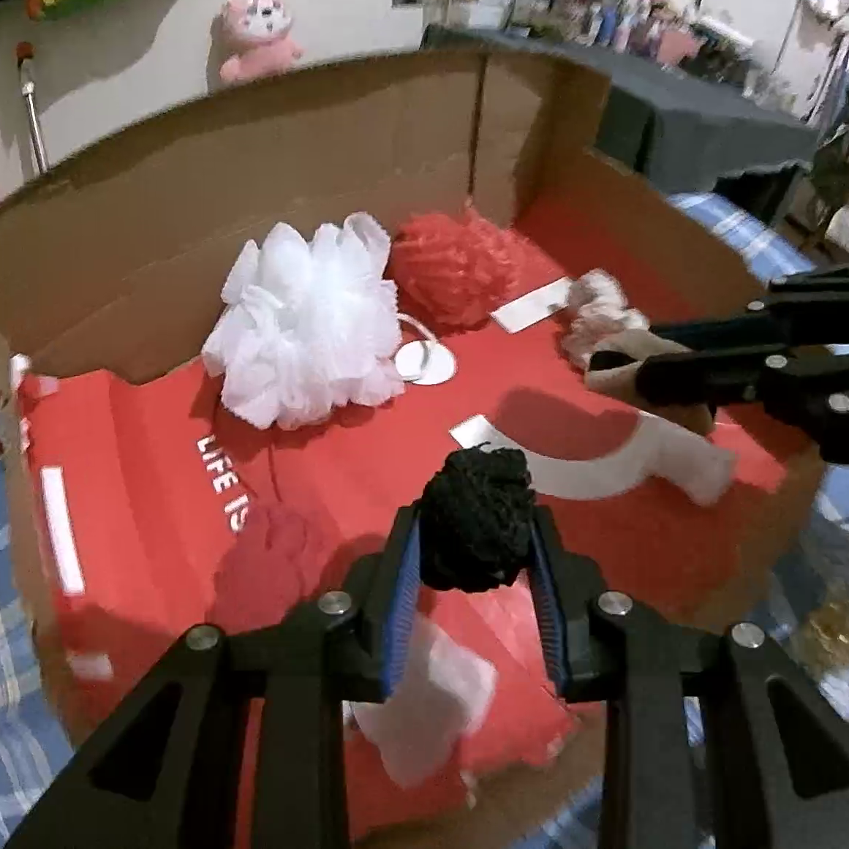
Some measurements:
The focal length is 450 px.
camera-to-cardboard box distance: 19.4 cm.
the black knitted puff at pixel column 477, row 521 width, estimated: 3.0 cm.
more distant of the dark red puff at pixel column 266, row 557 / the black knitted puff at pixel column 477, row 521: The dark red puff.
